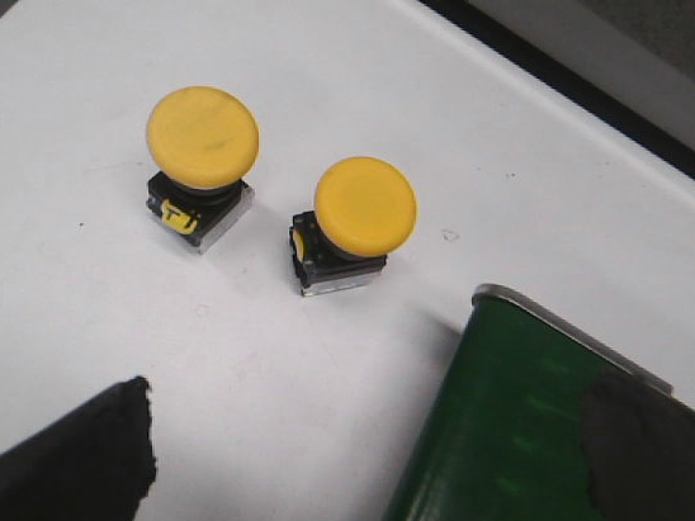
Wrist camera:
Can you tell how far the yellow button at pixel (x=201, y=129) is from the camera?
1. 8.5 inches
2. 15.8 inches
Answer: 1. 8.5 inches
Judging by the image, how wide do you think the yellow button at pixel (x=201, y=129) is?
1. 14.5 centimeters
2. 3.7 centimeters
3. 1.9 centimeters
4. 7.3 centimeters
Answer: 2. 3.7 centimeters
